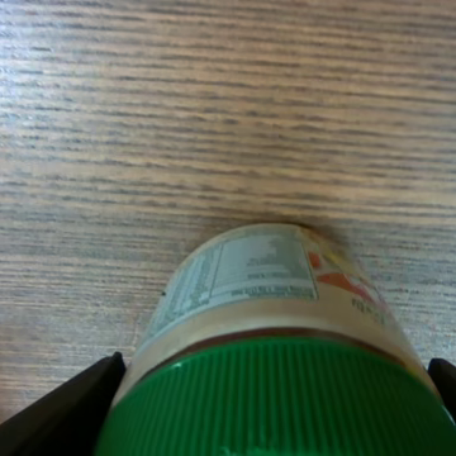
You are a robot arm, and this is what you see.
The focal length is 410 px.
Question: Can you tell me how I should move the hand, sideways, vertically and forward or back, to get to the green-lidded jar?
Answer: right by 0.0 inches, up by 1.0 inches and back by 1.0 inches

